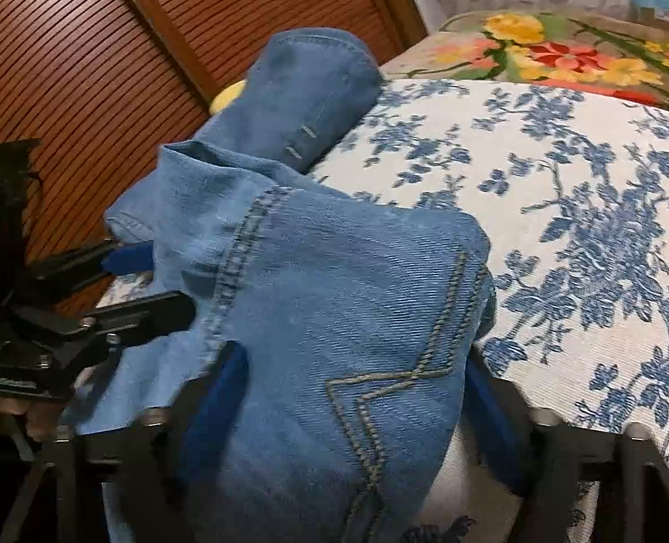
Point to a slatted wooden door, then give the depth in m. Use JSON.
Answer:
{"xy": [99, 14], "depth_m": 0.493}

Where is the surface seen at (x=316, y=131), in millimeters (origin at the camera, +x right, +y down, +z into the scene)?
(-15, -113, 270)

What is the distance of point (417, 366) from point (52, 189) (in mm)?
845

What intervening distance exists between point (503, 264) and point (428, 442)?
0.293 ft

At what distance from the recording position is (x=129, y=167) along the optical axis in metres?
0.70

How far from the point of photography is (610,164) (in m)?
0.14

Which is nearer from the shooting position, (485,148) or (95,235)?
(485,148)

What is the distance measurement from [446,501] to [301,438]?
59 millimetres

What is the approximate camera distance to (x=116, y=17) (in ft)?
1.72

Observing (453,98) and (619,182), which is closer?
(619,182)

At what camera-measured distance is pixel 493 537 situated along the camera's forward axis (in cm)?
8.4

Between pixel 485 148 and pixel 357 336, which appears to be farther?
pixel 485 148

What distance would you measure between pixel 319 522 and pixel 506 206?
156 mm

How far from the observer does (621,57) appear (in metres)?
0.52

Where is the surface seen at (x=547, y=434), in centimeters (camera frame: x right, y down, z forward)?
(4.7, 3.7, 6.2)

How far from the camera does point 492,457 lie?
0.242 ft

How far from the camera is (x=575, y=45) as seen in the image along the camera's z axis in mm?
623

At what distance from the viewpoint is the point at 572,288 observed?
119mm
